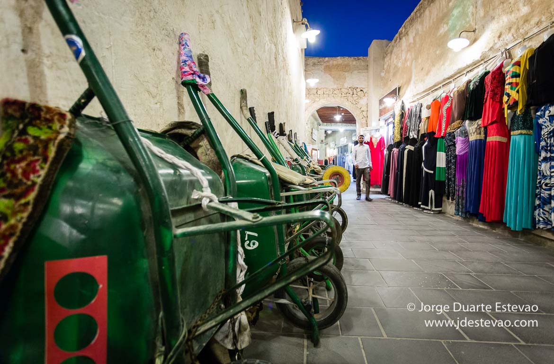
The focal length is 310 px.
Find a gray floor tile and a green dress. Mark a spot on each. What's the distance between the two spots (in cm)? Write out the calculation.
Gray floor tile: at (414, 324), depth ~ 144.9 cm
Green dress: at (521, 174), depth ~ 254.3 cm
Gap in the image plane ~ 156.7 cm
Depth gap = 254.3 - 144.9 = 109.4 cm
Total distance = sqrt(gap in the image plane**2 + depth gap**2) = sqrt(156.7**2 + 109.4**2) = 191.1 cm
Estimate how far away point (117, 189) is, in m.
0.704
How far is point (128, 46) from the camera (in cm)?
117.3
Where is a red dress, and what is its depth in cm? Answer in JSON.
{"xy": [495, 148], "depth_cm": 285.6}
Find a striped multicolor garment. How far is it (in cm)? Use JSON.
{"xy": [512, 86], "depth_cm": 258.0}
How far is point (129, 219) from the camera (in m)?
0.703
